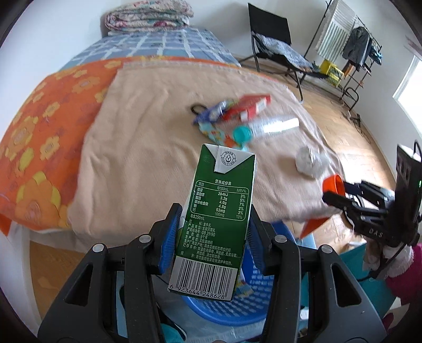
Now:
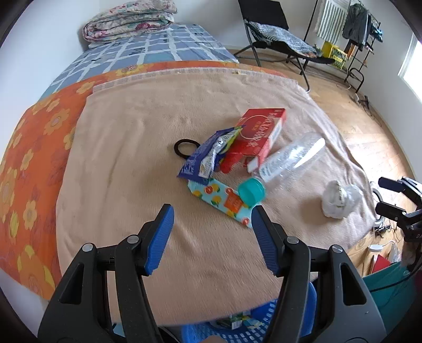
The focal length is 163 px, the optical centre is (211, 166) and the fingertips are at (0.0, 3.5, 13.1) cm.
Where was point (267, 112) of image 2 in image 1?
[257, 95]
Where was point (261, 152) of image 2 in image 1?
[250, 111]
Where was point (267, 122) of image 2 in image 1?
[256, 99]
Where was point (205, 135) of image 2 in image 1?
[212, 104]
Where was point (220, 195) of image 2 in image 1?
[221, 137]
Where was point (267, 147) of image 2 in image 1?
[254, 110]
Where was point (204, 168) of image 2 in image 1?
[212, 114]
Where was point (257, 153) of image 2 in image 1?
[247, 110]
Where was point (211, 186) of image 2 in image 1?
[214, 131]
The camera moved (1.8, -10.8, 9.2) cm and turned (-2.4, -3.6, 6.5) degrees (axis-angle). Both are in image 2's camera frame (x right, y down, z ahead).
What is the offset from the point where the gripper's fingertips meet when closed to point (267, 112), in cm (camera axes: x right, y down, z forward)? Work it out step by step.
In image 1: (257, 95)
Lens distortion: too large to triangulate
Estimated depth ~ 25.7 cm
Right of the camera ~ 9.6 cm
Down from the camera ~ -9.3 cm
Offset = (right, down, depth) - fingertips = (9.6, -9.3, 25.7) - (0.0, 3.5, 13.1) = (9.6, -12.8, 12.6) cm
Between the fingers? no
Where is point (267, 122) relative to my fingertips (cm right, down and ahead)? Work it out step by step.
In image 1: (256, 99)
Lens distortion: too large to triangulate
Estimated depth ~ 22.9 cm
Right of the camera ~ 8.5 cm
Down from the camera ~ -6.6 cm
Offset = (right, down, depth) - fingertips = (8.5, -6.6, 22.9) - (0.0, 3.5, 13.1) = (8.5, -10.1, 9.8) cm
Between the fingers? no
